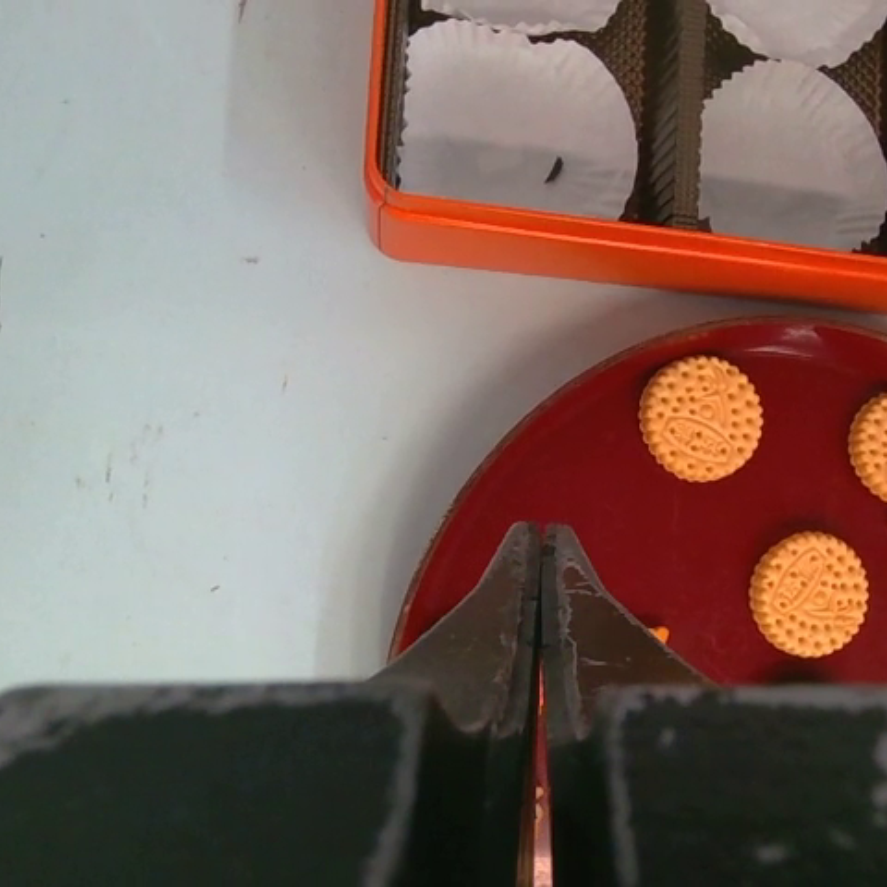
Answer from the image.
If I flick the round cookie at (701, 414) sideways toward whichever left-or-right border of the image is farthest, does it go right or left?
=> Left.
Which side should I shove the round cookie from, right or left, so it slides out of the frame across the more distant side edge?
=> Right.
